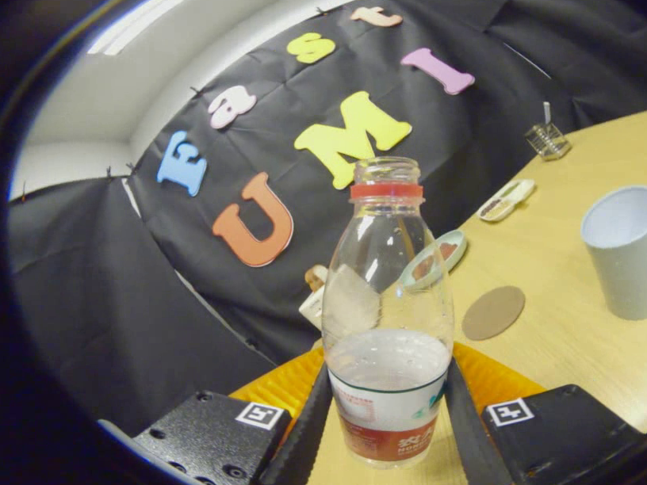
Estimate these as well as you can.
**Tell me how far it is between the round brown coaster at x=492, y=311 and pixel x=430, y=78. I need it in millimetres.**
941 millimetres.

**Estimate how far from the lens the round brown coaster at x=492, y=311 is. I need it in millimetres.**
257 millimetres.

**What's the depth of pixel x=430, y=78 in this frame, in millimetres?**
721 millimetres.

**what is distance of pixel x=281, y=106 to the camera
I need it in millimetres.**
902 millimetres.

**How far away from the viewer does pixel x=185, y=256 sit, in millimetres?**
1001 millimetres.

